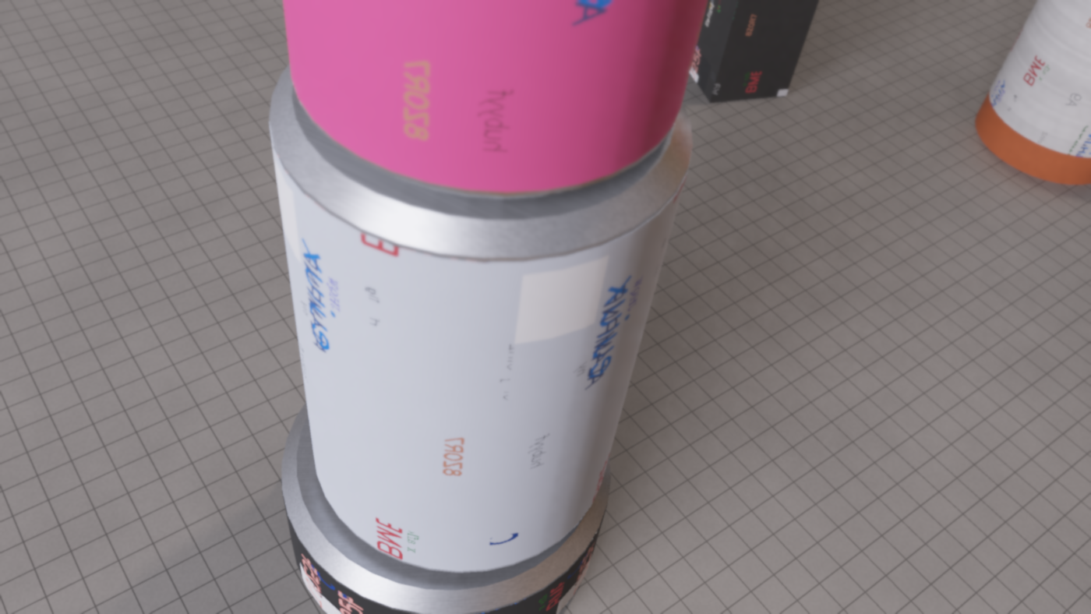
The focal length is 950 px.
Q1. Checking: how far is the can at pixel (465, 342) from my camera right now?
A1. 0.158 metres

Q2. Checking: how far is the surface at (680, 416) from my camera right now?
A2. 0.304 metres

Q3. Checking: how far is the surface at (477, 139) from my camera right now?
A3. 0.133 metres

Q4. Checking: how far is the surface at (1060, 220) from my camera right now?
A4. 0.393 metres

Q5. Checking: how far is the surface at (980, 306) from my camera right now?
A5. 0.353 metres

Q6. Checking: how far is the surface at (633, 382) from my camera right now?
A6. 0.311 metres

